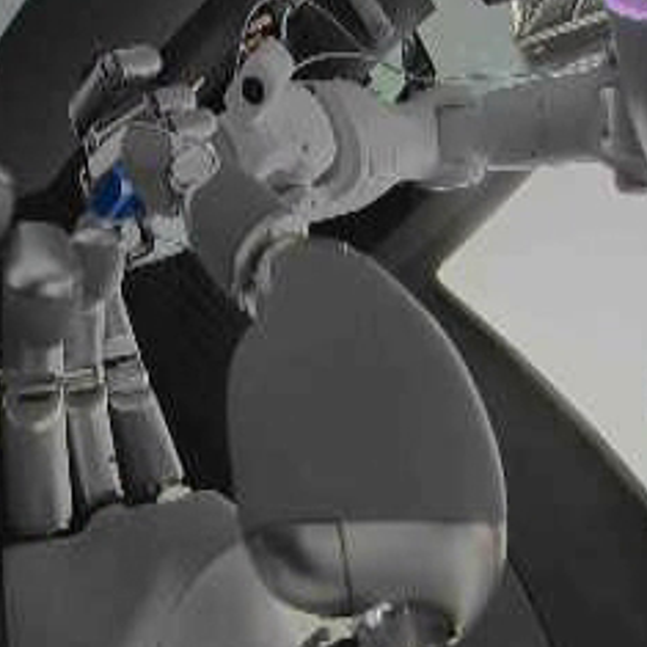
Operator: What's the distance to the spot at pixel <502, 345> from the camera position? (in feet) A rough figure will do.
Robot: about 6 feet
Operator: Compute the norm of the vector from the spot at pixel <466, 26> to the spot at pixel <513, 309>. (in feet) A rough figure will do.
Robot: about 7 feet
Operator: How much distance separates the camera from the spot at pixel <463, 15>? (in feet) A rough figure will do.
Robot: about 9 feet
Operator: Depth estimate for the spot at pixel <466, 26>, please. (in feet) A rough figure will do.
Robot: about 9 feet
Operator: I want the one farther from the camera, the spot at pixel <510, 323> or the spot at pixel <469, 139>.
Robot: the spot at pixel <510, 323>
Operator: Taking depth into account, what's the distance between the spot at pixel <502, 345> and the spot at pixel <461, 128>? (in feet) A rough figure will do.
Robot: about 6 feet
